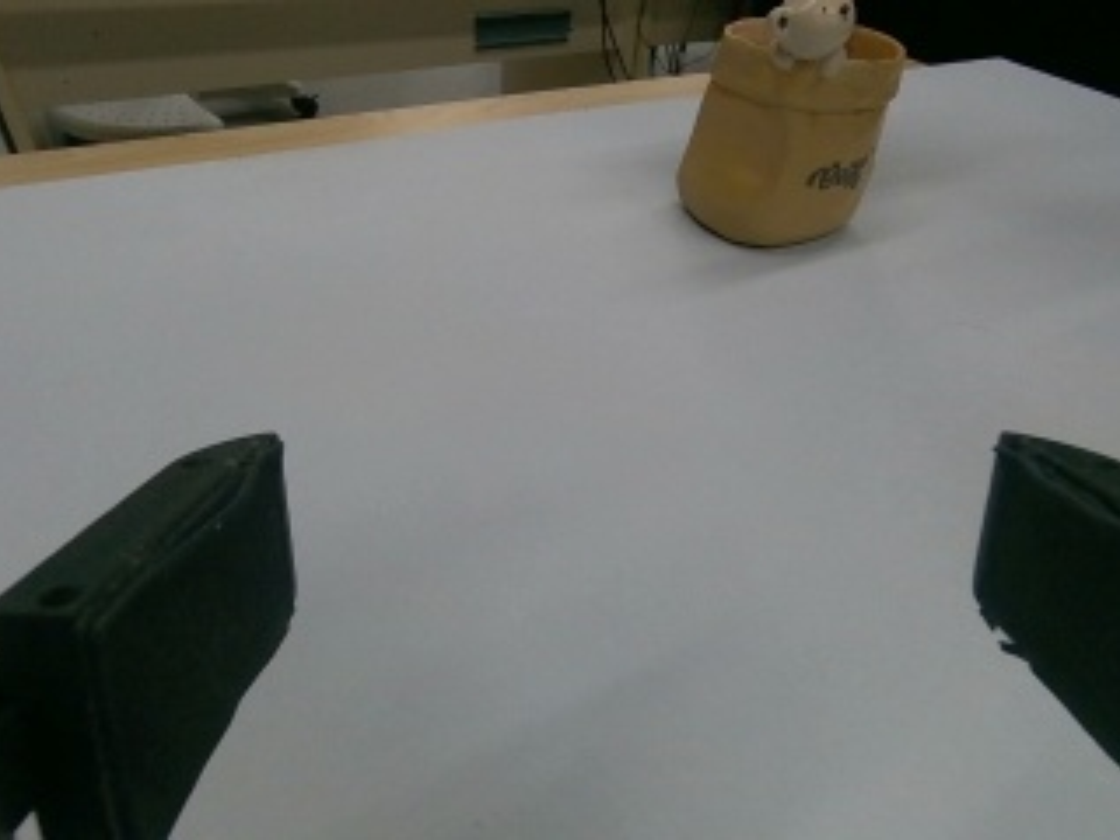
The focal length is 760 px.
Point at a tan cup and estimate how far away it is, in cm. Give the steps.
Position in the image: (782, 141)
Edges: (701, 102), (874, 158)
Apparent size = √((874 - 701)² + (158 - 102)²) = 182 px
Actual size ≈ 7.6 cm
Distance from the camera = focal length × actual size / apparent size = 760 × 7.6 / 182 = 31.7 cm
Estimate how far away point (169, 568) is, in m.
0.06
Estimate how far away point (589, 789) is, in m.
0.15
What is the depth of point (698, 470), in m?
0.22
